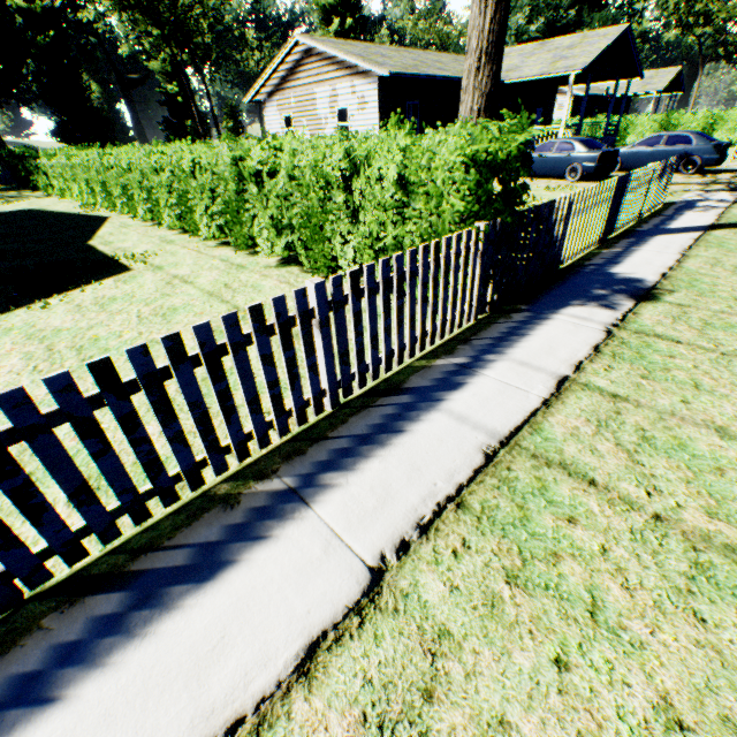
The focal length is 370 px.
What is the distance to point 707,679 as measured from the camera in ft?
5.46

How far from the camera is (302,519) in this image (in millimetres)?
2482

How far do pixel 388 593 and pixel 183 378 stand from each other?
5.93 ft

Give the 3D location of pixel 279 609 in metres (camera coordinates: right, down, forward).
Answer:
(-0.49, 1.32, 2.02)

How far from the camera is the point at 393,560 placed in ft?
7.27

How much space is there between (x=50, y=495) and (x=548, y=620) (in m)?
3.59

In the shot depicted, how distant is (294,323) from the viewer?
9.55 ft

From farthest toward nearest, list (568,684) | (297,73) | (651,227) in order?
(297,73)
(651,227)
(568,684)

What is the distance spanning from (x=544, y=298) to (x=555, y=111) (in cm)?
4661

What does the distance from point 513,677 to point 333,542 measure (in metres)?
1.14

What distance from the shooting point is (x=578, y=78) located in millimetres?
23391

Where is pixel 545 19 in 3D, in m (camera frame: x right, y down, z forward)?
(24.45, -48.34, 50.97)

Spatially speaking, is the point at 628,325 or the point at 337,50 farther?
the point at 337,50

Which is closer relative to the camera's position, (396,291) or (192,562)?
(192,562)

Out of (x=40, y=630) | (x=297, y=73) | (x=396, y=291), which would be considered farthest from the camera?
(x=297, y=73)

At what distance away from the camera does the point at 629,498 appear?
2.48m

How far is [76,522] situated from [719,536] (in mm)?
4264

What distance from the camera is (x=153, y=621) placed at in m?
2.00

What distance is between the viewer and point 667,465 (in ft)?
8.82

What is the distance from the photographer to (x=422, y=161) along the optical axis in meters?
4.32

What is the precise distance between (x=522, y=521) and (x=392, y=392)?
1.66 meters

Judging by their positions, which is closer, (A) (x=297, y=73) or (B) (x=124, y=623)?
(B) (x=124, y=623)

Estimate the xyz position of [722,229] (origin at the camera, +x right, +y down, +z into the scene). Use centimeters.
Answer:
(765, -300, 796)
